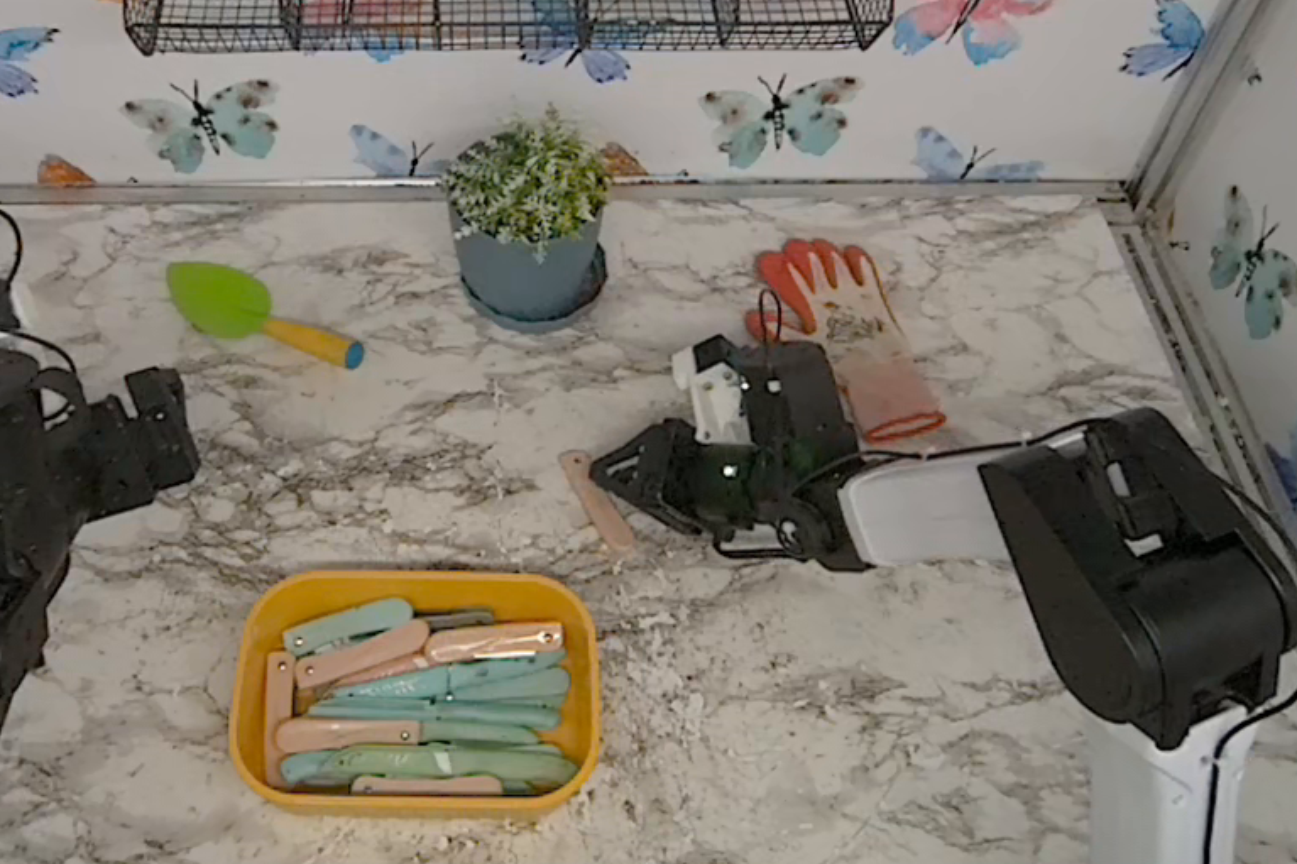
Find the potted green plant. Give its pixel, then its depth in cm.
(528, 196), 101.0 cm
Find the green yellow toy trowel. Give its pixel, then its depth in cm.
(227, 300), 116.1 cm
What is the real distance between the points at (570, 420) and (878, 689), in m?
0.316
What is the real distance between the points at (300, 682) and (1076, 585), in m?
0.541
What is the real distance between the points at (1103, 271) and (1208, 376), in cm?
12.9
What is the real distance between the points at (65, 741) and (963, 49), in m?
0.947
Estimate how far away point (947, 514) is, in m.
0.681
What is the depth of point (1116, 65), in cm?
117.2
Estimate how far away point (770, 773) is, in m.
0.880
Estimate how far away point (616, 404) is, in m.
1.084
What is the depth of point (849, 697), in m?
0.917
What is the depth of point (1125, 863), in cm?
61.7
